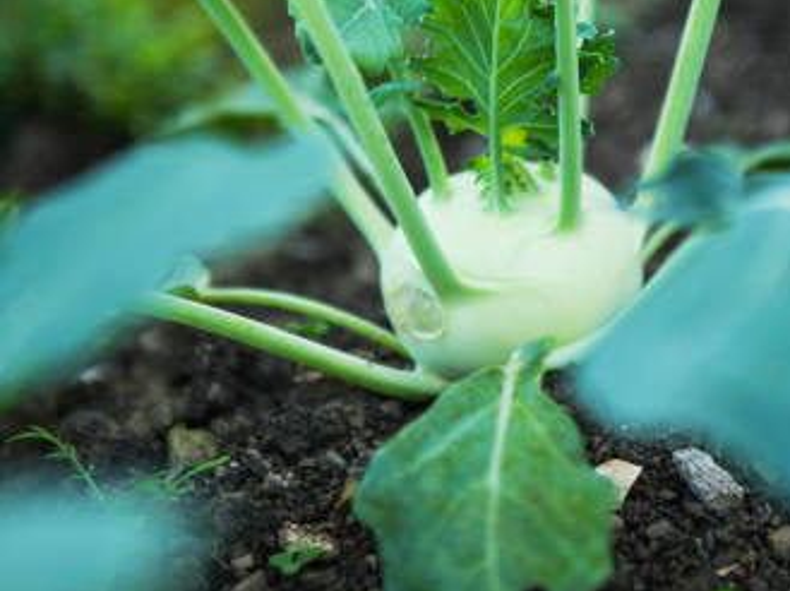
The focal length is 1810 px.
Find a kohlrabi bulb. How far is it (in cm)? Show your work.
Pixel: (512, 275)
Edge pixels: (387, 311), (642, 236)
Size in the image = √((642 − 387)² + (311 − 236)²) = 266 px
Real size ≈ 8.0 cm
Depth = focal length × real size / size in the image = 1810 × 8.0 / 266 = 54.4 cm
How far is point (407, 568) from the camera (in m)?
0.455
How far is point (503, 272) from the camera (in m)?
0.545
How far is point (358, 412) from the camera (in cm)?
60.5
